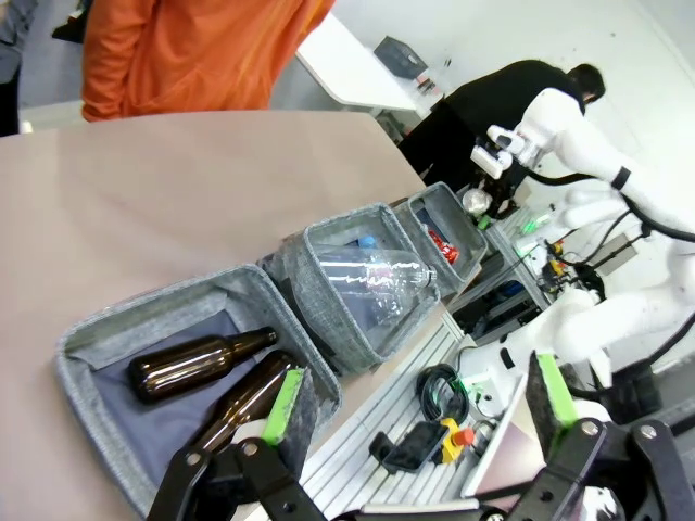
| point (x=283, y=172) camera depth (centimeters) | 77.6 |
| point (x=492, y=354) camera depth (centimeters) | 93.3 |
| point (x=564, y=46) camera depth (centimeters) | 264.4 |
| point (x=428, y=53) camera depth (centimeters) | 289.8 |
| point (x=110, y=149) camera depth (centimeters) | 51.4 |
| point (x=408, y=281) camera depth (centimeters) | 75.4 |
